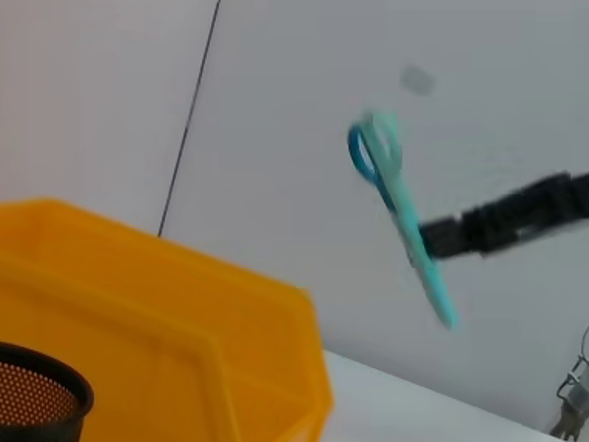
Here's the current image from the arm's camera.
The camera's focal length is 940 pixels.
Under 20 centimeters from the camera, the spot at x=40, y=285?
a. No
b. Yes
a
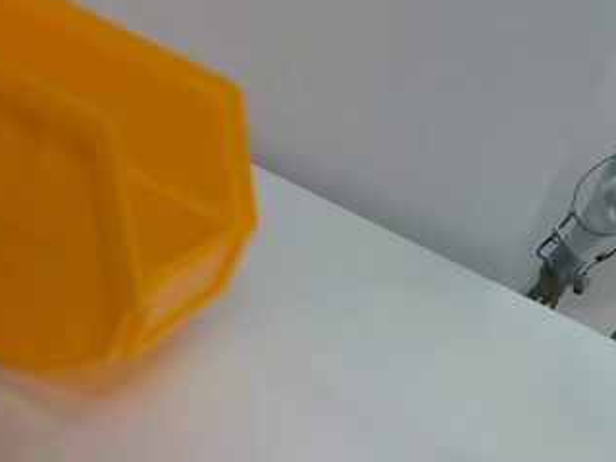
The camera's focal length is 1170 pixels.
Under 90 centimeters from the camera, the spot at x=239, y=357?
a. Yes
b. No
a
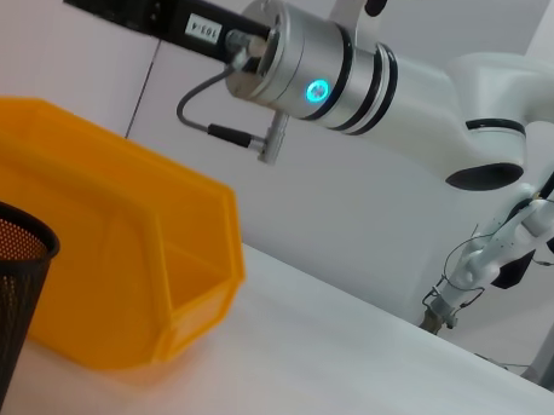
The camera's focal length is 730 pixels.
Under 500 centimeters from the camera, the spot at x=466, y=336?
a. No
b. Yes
b
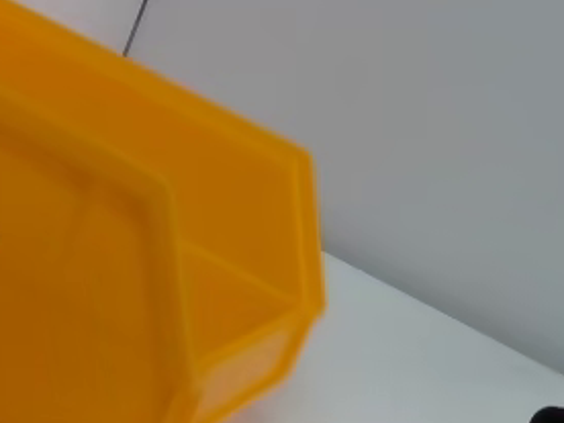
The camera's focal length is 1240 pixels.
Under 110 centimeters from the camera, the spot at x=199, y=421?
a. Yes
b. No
a
